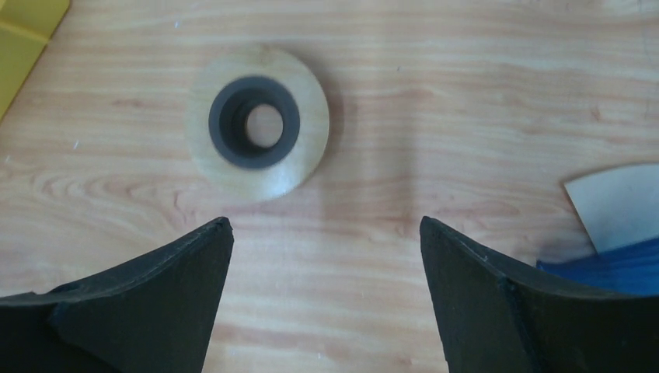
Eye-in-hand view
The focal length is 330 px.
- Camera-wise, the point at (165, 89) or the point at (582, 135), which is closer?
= point at (582, 135)
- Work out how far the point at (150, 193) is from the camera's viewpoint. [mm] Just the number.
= 258
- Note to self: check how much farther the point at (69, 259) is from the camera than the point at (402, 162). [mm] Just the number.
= 43
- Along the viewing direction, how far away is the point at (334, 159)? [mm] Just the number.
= 237
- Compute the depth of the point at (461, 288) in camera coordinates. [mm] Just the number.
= 101
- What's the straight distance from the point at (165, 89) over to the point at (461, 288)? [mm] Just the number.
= 242
